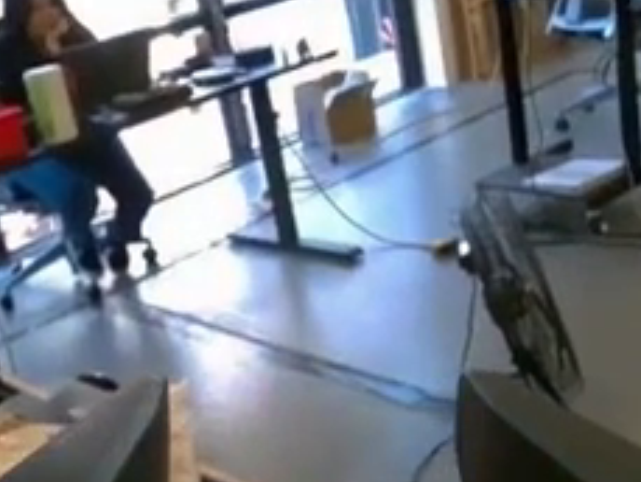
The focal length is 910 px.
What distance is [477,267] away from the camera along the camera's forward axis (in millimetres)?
2161

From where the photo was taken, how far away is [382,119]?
17.726ft

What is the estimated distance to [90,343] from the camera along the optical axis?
126.12 inches

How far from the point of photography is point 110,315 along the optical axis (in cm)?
342.6

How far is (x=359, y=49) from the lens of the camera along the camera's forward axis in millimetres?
5505

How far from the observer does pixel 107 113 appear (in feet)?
9.102

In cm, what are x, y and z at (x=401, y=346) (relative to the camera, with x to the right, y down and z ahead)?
(24.0, 31.8, 277.7)

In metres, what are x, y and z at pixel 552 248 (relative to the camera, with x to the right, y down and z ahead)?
(0.816, 0.025, 3.302)

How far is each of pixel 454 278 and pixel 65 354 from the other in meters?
1.392

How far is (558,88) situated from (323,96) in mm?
1210

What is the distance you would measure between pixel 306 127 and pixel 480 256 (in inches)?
114.07

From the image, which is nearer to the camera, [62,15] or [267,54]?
[62,15]

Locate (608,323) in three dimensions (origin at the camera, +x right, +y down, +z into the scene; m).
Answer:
(0.825, 0.239, 2.695)

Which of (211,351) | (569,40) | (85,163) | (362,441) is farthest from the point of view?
(569,40)

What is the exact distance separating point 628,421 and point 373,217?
182.2 cm

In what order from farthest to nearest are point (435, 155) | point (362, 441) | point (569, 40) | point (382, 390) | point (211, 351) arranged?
point (569, 40), point (435, 155), point (211, 351), point (382, 390), point (362, 441)

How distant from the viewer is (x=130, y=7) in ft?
14.438

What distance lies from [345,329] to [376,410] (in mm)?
536

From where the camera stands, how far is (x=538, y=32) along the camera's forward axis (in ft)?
16.108

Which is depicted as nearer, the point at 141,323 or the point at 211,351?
the point at 211,351

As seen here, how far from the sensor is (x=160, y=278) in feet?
12.104

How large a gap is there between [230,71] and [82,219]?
2.667 ft

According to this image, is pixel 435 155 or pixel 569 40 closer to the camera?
pixel 435 155
